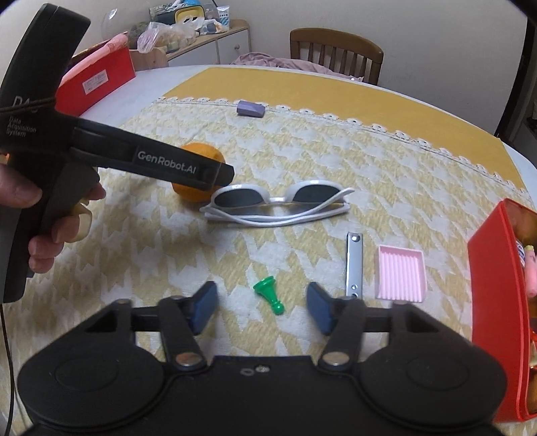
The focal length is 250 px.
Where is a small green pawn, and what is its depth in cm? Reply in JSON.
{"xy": [269, 295], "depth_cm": 16.9}
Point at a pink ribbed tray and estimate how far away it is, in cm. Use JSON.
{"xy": [401, 272], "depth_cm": 17.5}
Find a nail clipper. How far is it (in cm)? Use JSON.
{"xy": [354, 265], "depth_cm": 17.9}
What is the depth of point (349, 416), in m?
0.038
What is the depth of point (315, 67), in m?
0.798
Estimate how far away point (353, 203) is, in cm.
22.4
